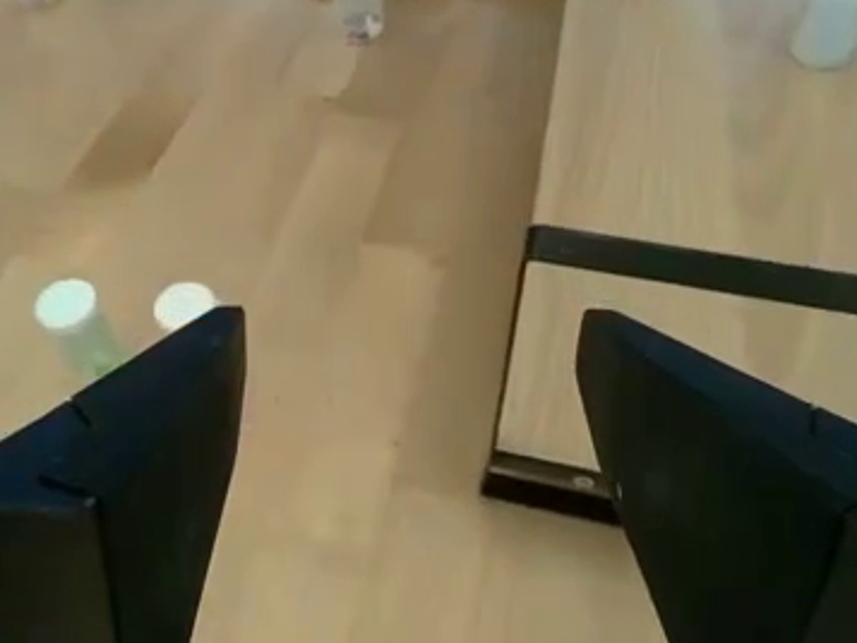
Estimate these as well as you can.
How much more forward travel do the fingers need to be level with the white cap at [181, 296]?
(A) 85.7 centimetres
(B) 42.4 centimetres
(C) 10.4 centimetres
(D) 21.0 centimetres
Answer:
(D)
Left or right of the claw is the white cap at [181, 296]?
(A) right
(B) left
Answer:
(B)
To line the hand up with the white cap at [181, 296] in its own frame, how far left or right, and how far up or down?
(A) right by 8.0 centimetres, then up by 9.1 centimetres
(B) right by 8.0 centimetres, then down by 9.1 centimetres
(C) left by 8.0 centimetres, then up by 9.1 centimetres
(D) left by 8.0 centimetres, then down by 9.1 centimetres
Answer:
(D)
